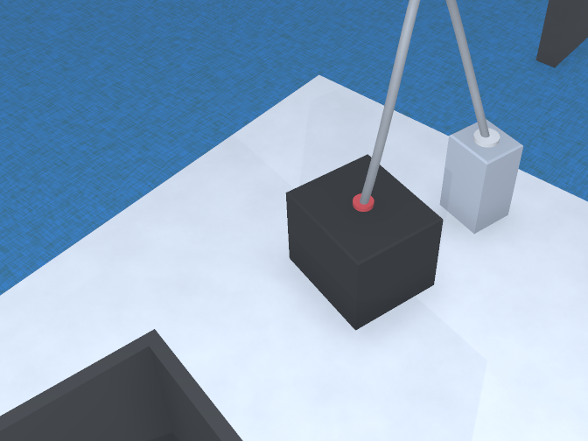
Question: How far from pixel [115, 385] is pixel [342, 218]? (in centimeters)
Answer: Close to 28.4cm.

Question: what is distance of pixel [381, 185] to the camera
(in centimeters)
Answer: 80.0cm from the camera.

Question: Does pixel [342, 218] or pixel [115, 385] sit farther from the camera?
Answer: It would be pixel [342, 218].

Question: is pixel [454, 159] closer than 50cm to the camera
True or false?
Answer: false

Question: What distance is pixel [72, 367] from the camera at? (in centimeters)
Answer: About 77.8cm from the camera.

